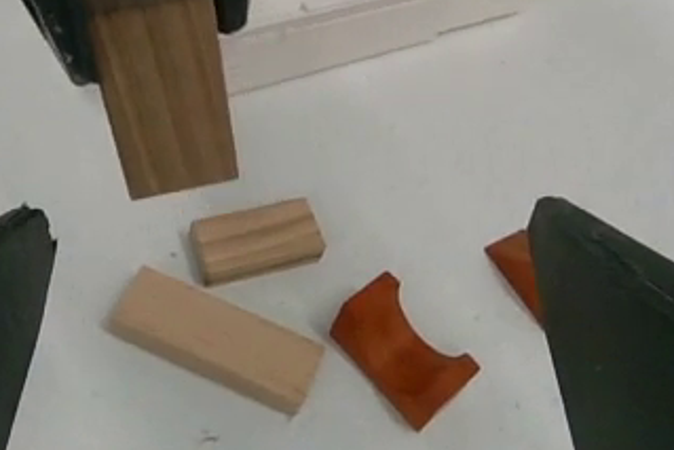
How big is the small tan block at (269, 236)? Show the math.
Physical size ≈ 6.0 cm
Edge pixels: (196, 255), (317, 225)
Size in the image = sqrt((317 - 196)^2 + (255 - 225)^2) = 125 px
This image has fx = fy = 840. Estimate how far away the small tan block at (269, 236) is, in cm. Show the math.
Distance = focal length * physical size / size in the image = 840 * 6.0 / 125 = 40.3 cm
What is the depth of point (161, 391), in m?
0.35
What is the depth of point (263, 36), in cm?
43.2
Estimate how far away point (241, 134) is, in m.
0.45
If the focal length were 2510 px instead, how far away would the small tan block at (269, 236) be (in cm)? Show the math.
Distance = focal length * physical size / size in the image = 2510 * 6.0 / 125 = 120.5 cm
